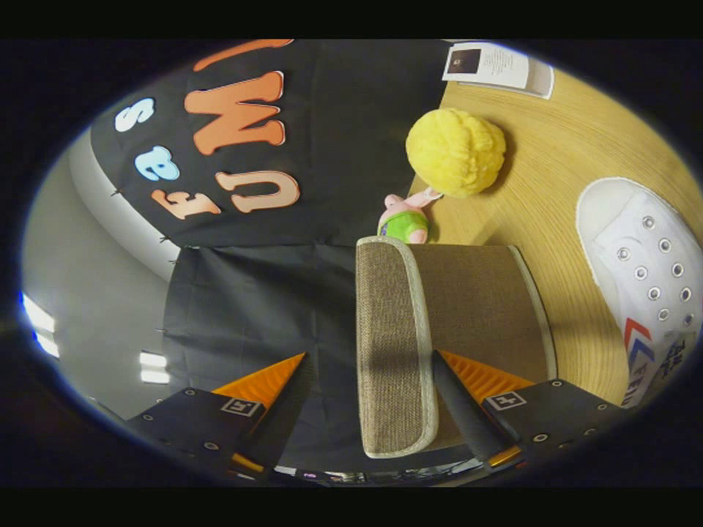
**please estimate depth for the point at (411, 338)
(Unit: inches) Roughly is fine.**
4

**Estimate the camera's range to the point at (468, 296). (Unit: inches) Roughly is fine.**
5

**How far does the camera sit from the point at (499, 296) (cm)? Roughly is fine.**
13

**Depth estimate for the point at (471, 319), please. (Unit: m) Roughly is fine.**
0.12

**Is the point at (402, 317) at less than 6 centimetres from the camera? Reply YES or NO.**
NO

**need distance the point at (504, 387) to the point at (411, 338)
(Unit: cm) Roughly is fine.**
6

